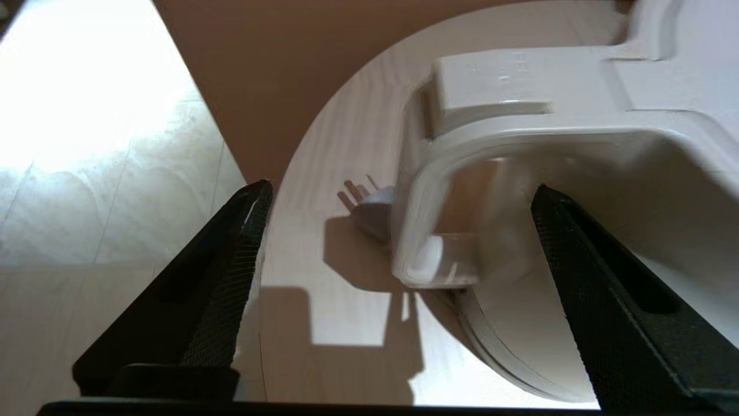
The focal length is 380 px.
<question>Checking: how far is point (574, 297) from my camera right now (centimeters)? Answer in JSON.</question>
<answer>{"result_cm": 9.7}</answer>
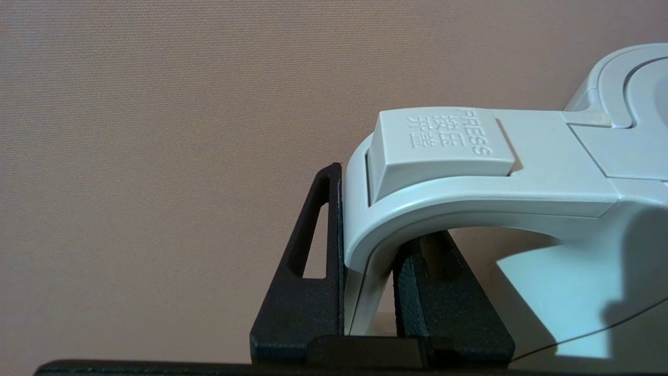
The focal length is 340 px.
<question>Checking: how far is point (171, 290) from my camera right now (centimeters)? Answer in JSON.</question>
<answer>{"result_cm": 30.0}</answer>
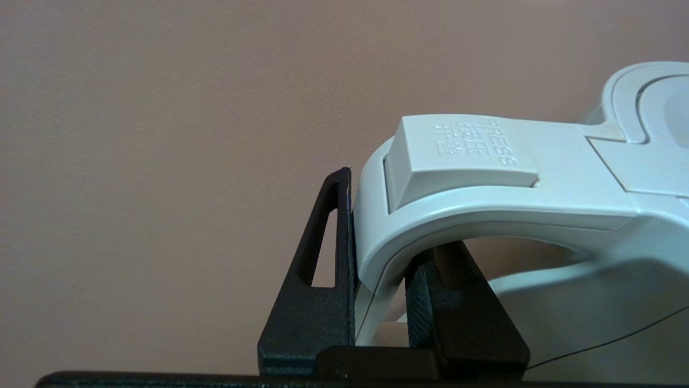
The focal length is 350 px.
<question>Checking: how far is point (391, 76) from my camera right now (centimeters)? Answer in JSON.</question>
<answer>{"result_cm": 27.8}</answer>
